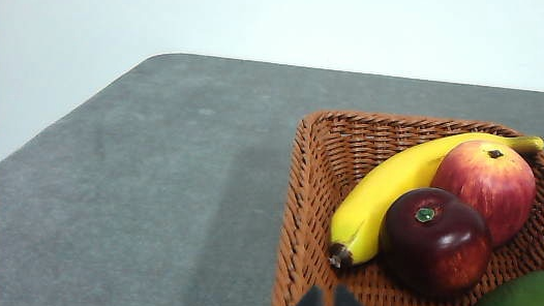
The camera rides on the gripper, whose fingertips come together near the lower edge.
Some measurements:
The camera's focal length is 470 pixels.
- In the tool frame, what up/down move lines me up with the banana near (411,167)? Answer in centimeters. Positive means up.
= -3.8
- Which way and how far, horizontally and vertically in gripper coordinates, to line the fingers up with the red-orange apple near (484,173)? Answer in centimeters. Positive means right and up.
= (+10.3, -3.0)
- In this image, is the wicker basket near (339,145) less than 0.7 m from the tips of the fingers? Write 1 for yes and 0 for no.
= 1
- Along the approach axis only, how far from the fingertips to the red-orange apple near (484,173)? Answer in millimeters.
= 191
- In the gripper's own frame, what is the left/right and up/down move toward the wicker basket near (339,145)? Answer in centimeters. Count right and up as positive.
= (+0.9, -3.7)
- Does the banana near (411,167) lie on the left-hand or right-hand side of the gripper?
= right
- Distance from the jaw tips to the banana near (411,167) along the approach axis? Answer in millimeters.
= 226
